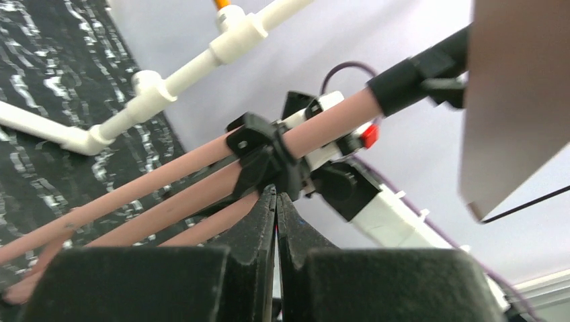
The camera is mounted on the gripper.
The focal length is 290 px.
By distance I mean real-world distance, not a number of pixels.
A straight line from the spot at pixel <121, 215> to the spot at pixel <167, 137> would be 24 cm long.
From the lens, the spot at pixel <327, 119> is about 18 cm away.
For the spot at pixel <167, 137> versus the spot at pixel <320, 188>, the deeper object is the spot at pixel <167, 137>.
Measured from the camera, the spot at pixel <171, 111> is 69 cm away.
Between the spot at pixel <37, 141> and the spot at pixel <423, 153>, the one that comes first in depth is the spot at pixel <37, 141>.
